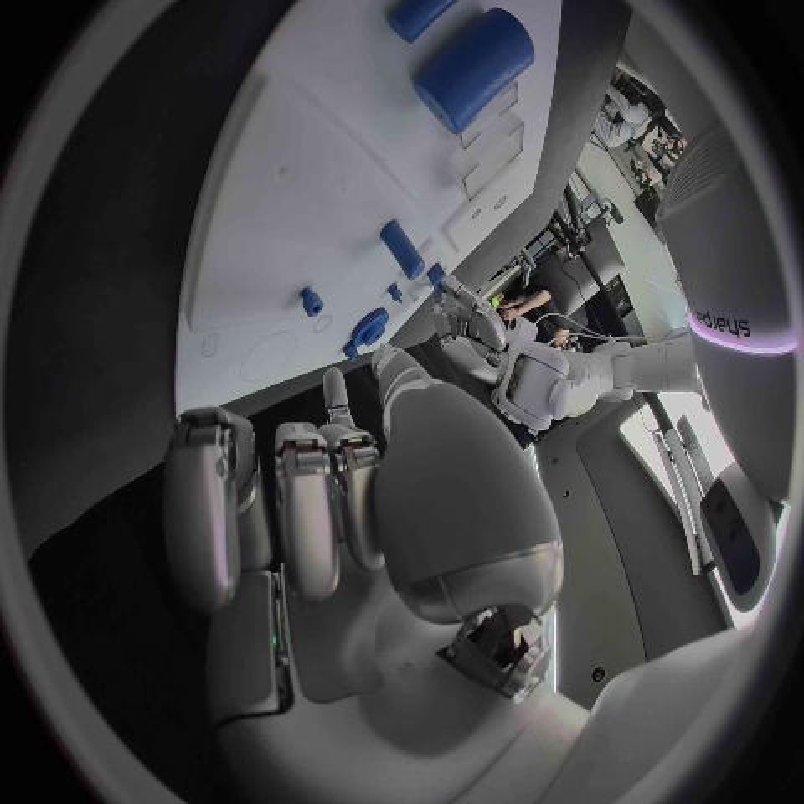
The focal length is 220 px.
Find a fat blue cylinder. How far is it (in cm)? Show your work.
Location: (392, 233)
Edges: (386, 224), (419, 274)
Apparent span = sqrt((419 - 386)^2 + (274 - 224)^2) = 60 px
Physical span: about 4.0 cm
Depth = focal length * physical span / apparent span = 220 * 4.0 / 60 = 14.7 cm
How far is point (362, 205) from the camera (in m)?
0.115
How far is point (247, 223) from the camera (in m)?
0.074
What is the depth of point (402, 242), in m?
0.145
